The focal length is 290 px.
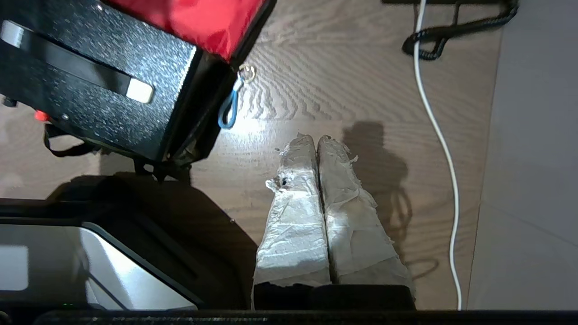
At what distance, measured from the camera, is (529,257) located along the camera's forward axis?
44.7 centimetres

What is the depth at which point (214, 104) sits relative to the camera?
478mm

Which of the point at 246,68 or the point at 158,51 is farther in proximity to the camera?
the point at 246,68

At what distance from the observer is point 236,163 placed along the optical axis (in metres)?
0.554

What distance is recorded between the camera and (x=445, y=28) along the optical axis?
19.10 inches

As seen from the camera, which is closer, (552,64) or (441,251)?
(552,64)

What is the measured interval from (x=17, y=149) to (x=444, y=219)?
0.838m

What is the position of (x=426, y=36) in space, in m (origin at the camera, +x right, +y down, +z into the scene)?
(0.222, -0.211, 0.480)

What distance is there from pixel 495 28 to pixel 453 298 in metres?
0.520

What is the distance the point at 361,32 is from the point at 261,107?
0.221 m

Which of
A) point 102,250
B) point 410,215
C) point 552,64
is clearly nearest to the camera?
point 102,250

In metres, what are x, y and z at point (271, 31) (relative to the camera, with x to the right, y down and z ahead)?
(-0.035, -0.235, 0.516)

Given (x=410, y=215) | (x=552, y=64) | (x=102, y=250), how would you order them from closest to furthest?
(x=102, y=250), (x=552, y=64), (x=410, y=215)

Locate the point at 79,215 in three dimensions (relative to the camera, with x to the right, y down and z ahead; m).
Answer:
(-0.238, 0.057, 0.326)

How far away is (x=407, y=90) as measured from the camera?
1.735ft

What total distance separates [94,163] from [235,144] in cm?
27.9

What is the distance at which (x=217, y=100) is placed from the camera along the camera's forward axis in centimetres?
48.4

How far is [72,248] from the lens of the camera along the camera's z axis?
1.028ft

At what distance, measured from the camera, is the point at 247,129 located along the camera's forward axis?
1.784 feet

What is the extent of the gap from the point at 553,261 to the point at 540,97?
0.235 metres

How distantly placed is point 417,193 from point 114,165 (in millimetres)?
586

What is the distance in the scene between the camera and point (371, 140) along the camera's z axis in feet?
1.786
